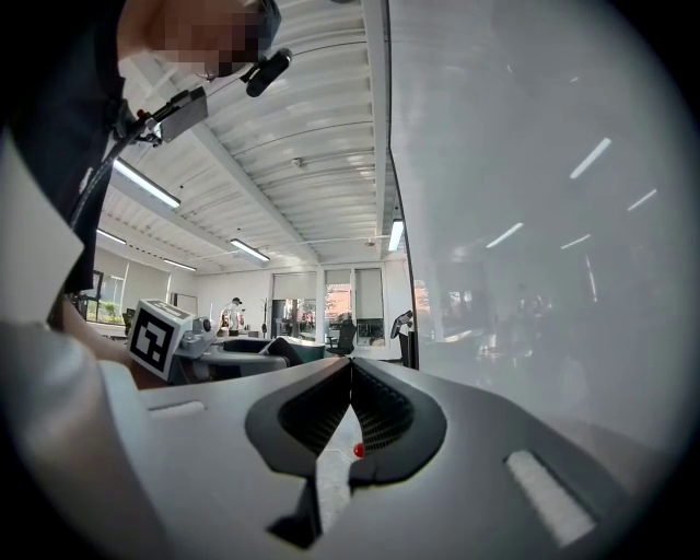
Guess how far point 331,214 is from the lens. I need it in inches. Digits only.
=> 98.7
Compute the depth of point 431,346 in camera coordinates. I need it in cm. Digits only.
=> 25.7
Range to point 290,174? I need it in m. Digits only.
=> 1.693
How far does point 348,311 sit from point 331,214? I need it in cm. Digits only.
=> 208.3
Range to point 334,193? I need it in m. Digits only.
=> 2.043
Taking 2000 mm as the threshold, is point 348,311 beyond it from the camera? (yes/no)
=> yes
